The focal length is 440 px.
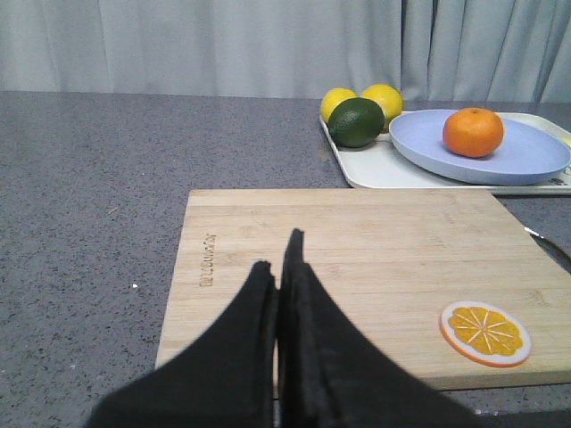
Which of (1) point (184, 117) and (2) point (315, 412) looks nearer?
(2) point (315, 412)

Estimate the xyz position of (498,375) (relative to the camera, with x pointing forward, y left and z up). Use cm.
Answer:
(27.8, -13.4, -11.5)

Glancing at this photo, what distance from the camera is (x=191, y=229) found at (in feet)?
1.306

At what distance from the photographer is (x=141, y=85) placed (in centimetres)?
77.9

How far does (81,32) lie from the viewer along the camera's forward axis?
727 millimetres

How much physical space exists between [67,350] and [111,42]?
1.932 ft

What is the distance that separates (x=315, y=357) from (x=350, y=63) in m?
0.782

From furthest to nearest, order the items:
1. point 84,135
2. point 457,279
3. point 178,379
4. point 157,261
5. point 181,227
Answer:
point 84,135 > point 181,227 > point 157,261 > point 457,279 > point 178,379

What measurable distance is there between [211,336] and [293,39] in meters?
0.749

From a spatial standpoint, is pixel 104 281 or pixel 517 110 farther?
pixel 517 110

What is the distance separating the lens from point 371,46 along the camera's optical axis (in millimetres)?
786

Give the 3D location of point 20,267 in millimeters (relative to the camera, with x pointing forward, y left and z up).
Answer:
(368, 221, -61)

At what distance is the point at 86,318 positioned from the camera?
32.1 centimetres

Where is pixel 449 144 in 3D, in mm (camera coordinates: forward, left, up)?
(583, -216, 65)

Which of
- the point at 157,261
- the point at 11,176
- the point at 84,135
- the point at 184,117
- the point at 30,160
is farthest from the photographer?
the point at 184,117

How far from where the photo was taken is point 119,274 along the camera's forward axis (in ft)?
1.199

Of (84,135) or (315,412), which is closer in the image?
(315,412)

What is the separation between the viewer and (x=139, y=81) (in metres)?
0.776

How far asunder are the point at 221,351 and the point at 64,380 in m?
0.259

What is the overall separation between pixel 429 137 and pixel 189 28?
0.432 m

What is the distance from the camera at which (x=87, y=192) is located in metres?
0.481

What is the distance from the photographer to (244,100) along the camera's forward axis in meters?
0.791

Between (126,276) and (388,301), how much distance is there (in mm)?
212
